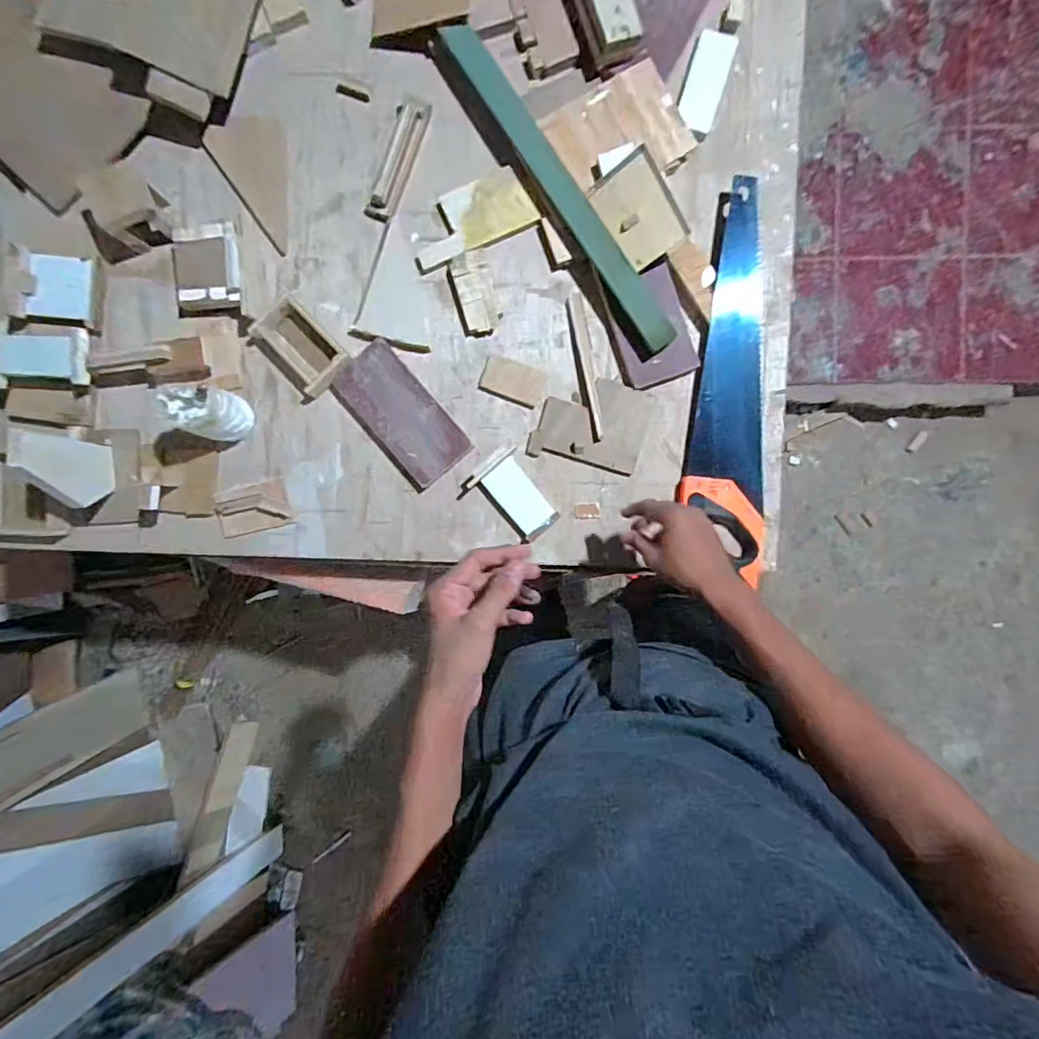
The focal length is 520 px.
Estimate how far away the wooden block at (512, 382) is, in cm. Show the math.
Endpoints: (483, 369), (545, 394)
Physical size ≈ 9.1 cm
Size in the image = √((545 - 483)² + (394 - 369)²) = 67 px
Distance = focal length · physical size / size in the image = 520 · 9.1 / 67 = 70.6 cm
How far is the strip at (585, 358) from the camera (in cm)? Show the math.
Endpoints: (572, 292), (599, 442)
Physical size ≈ 20.5 cm
Size in the image = √((599 - 572)² + (442 - 292)²) = 152 px
Distance = focal length · physical size / size in the image = 520 · 20.5 / 152 = 70.1 cm
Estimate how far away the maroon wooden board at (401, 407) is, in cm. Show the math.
Endpoints: (349, 358), (446, 473)
Physical size ≈ 20.3 cm
Size in the image = √((446 - 349)² + (473 - 358)²) = 150 px
Distance = focal length · physical size / size in the image = 520 · 20.3 / 150 = 70.4 cm
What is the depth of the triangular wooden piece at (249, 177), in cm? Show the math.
Endpoints: (206, 132), (288, 250)
Physical size ≈ 19.5 cm
Size in the image = √((288 - 206)² + (250 - 132)²) = 144 px
Distance = focal length · physical size / size in the image = 520 · 19.5 / 144 = 70.4 cm
